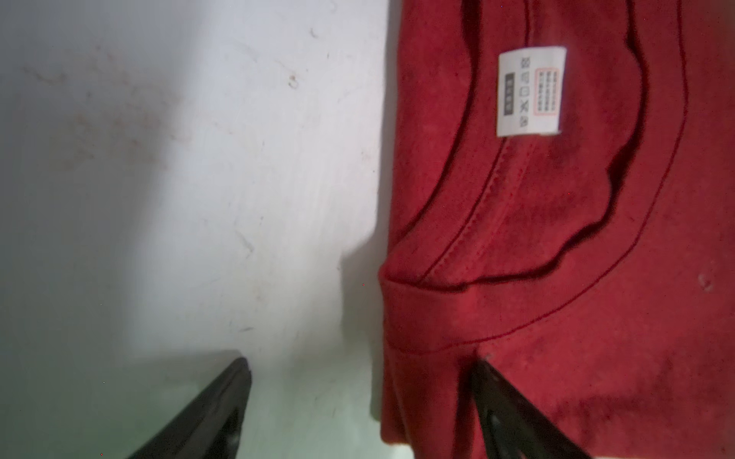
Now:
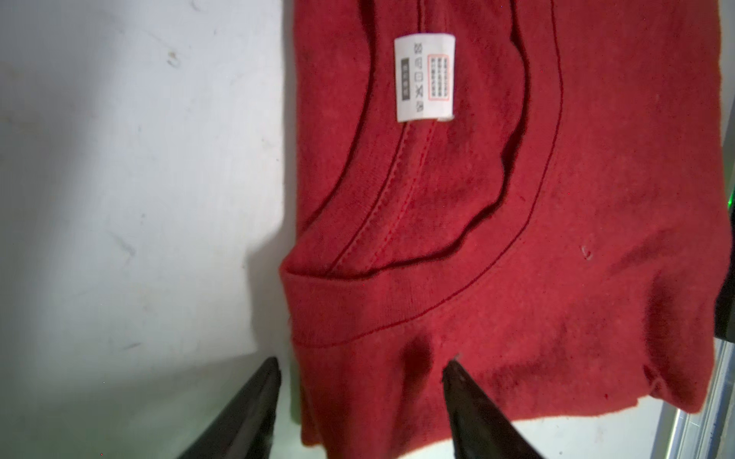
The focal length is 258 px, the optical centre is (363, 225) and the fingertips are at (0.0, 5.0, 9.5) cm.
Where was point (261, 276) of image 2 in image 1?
[352, 278]
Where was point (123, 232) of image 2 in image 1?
[246, 231]
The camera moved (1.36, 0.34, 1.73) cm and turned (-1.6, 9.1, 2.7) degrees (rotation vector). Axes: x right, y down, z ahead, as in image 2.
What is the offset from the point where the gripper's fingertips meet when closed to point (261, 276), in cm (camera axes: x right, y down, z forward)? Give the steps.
Match in image 1: (352, 278)
Lens distortion: small
With the camera's turn undone = (352, 278) rotated by (1.6, -9.1, -2.7) degrees = (313, 273)
Disparity in x = 313 - 261 = 52 px
Pixels from centre = 313 - 363 = -50 px
Depth = (focal length * move right - pixels from centre * move ahead) / disparity = (258 * 1.36 - (-50) * 1.73) / 52 = (350.88 - (-86.5)) / 52 = 437.38 / 52 = 8.4 cm
Right of the camera = (x - centre x) * depth / focal length = (261 - 363) * 8.4 / 258 = -3.3 cm
Down from the camera = (y - centre y) * depth / focal length = (276 - 225) * 8.4 / 258 = 1.7 cm
From the fingertips = (right, down, depth) - fingertips = (-3.3, 1.7, 8.4) - (0.0, 5.0, 9.5) = (-3.3, -3.3, -1.1) cm
If I closed now, would that point be between the fingertips? no
